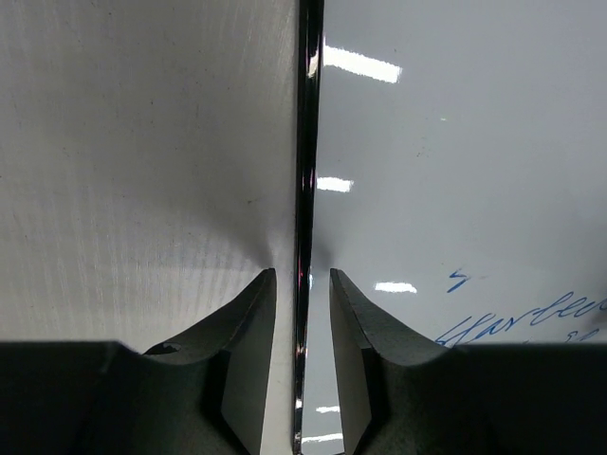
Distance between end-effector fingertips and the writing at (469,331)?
4.9 inches

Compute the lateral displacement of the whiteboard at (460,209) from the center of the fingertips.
2.7 inches right

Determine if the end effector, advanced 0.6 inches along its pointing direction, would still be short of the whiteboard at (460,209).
Yes

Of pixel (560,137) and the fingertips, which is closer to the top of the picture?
Pixel (560,137)

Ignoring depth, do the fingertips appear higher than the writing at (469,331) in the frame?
Yes

